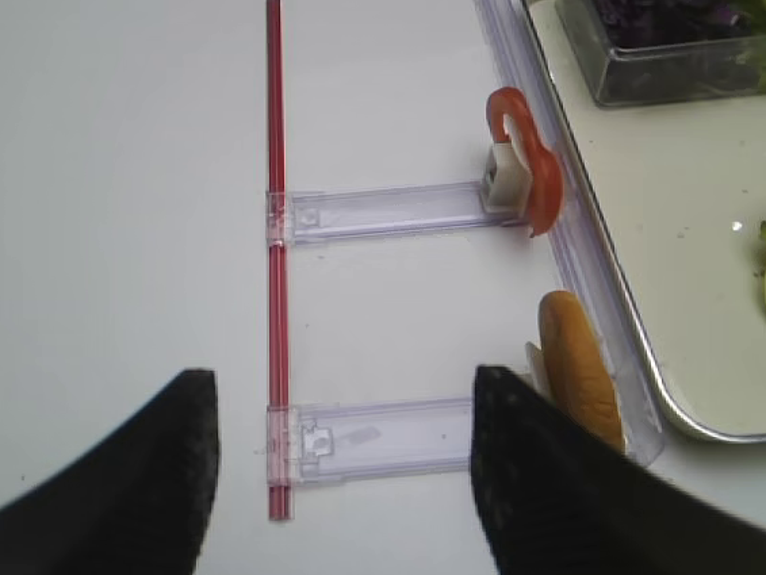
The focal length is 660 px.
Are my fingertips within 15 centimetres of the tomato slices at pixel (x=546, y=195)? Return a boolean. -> False
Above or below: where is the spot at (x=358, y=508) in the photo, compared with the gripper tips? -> Below
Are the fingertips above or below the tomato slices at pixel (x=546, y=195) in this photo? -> Below
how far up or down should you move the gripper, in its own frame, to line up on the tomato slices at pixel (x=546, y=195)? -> Down: 2.5 centimetres
